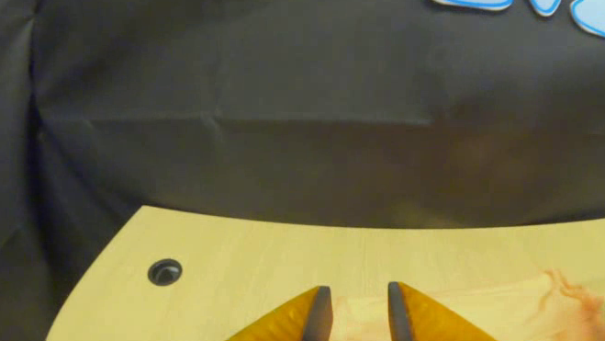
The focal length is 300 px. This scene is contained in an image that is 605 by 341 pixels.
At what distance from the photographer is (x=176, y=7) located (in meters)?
0.379

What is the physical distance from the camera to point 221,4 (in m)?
0.364

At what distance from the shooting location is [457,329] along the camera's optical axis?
84mm

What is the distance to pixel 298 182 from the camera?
446mm

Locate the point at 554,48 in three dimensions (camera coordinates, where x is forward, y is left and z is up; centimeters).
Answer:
(26.4, -34.6, 20.1)

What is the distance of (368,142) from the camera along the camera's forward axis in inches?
15.49

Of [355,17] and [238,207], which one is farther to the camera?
[238,207]

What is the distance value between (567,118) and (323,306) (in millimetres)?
452

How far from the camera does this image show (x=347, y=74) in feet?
1.193

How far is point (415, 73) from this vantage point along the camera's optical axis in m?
0.340

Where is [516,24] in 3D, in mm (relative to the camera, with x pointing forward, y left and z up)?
(273, -280, 231)

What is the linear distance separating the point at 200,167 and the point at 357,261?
0.995 feet

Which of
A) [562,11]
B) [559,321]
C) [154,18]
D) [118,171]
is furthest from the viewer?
[118,171]

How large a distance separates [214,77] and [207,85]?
0.017 metres

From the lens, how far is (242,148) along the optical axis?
44.3 cm

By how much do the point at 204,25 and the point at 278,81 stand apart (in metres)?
0.165

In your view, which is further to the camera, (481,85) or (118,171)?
(118,171)
